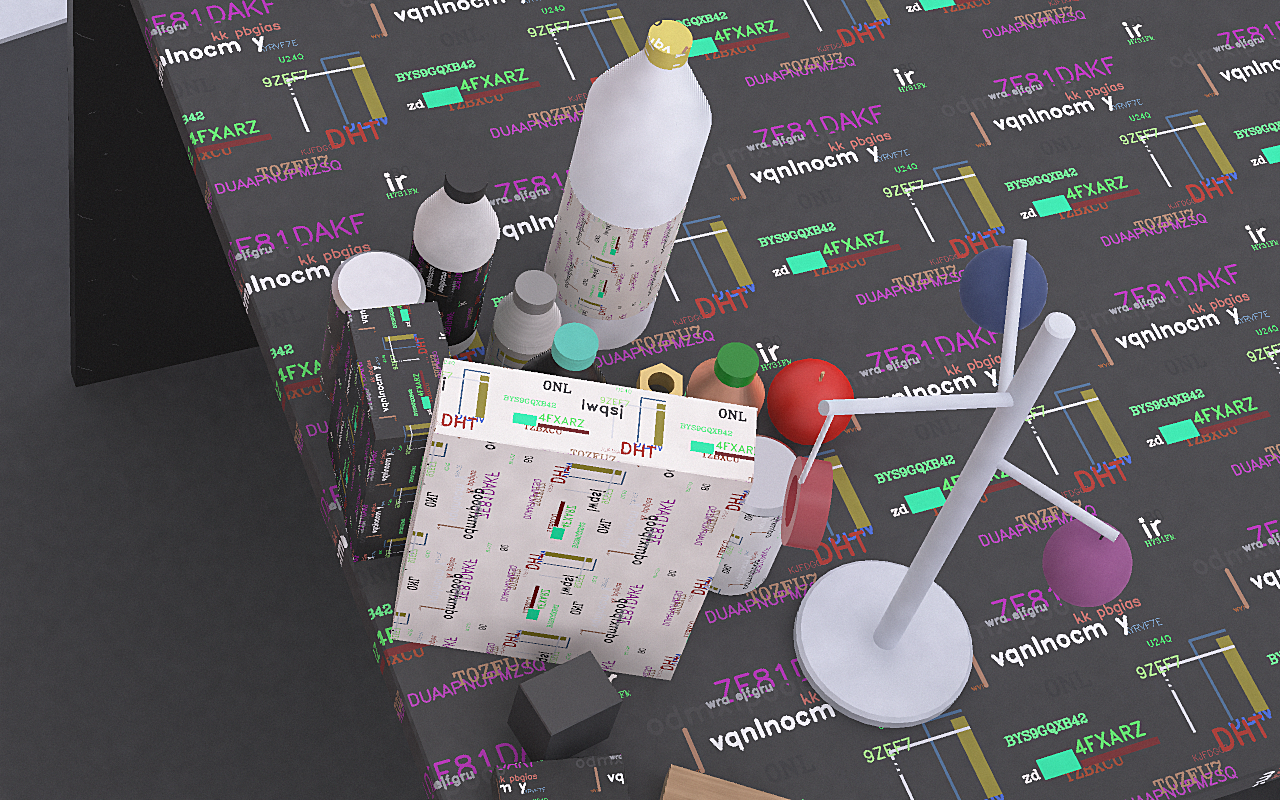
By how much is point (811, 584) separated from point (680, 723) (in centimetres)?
15.5

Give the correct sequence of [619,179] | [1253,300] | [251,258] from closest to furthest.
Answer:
[619,179] → [251,258] → [1253,300]

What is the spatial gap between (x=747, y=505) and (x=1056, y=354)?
1.002 feet

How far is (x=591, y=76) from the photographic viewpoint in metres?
2.091

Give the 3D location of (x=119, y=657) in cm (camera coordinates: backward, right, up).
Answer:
(-262.8, -53.2, -26.3)

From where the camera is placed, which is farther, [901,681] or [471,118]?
[471,118]

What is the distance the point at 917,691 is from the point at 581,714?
0.851ft

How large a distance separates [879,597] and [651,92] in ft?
1.334

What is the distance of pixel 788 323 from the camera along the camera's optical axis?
1992 millimetres

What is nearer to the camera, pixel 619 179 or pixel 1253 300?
pixel 619 179

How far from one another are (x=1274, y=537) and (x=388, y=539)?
26.84 inches

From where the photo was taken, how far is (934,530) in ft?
5.592

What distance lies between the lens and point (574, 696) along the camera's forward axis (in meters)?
1.717

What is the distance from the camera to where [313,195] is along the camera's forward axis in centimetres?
197.7

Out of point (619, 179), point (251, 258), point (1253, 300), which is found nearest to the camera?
point (619, 179)

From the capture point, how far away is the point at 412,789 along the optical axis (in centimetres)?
260.7

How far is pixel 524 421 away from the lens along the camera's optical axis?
5.163 ft

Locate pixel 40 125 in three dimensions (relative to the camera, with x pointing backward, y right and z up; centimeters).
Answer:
(-297.0, -69.3, 31.7)

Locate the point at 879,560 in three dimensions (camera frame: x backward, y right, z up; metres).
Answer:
(-1.890, 0.176, -0.118)

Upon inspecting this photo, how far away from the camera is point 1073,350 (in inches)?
79.82

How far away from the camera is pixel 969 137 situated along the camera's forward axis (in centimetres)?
212.9

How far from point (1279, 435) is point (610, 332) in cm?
53.7
